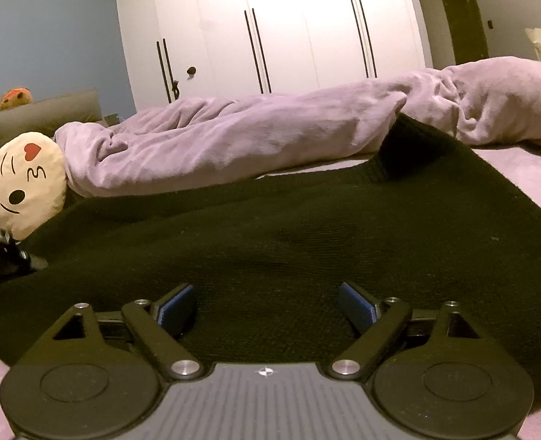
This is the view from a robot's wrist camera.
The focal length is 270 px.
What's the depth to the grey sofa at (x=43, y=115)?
approx. 1043 millimetres
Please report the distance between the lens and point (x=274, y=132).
approx. 434 millimetres
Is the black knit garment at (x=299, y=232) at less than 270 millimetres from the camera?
yes
